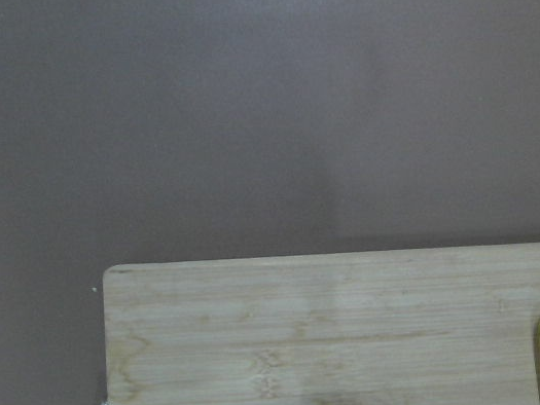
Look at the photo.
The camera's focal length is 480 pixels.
depth of the surface at (284, 14): 24.2 centimetres
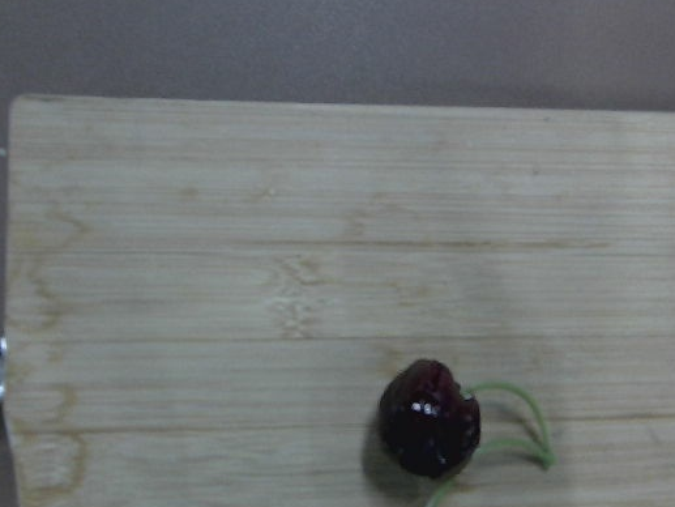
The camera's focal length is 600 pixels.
depth of the surface at (197, 190): 16.0 centimetres
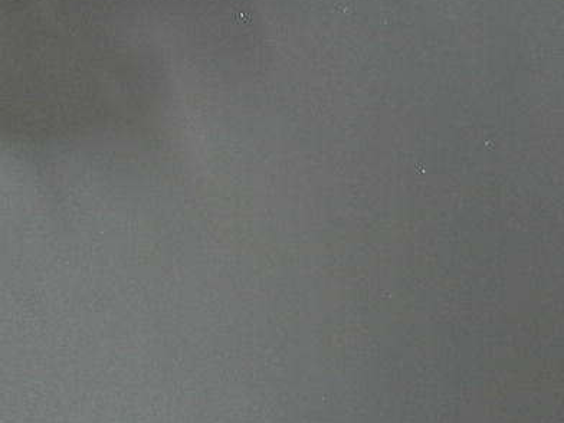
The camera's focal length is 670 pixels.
depth of the surface at (123, 76): 38.9 centimetres
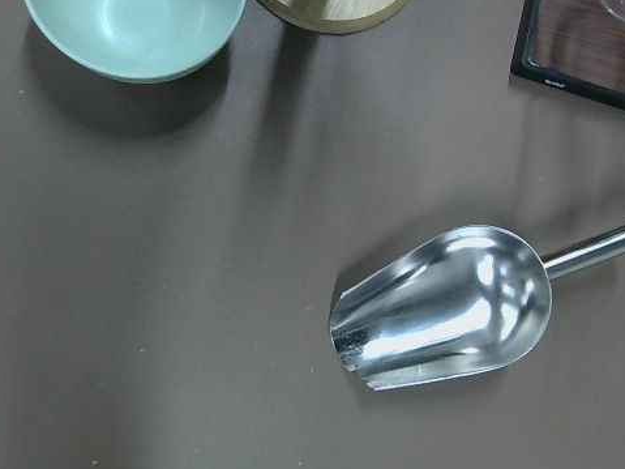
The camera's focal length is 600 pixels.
depth of the surface at (487, 384): 43.3 centimetres
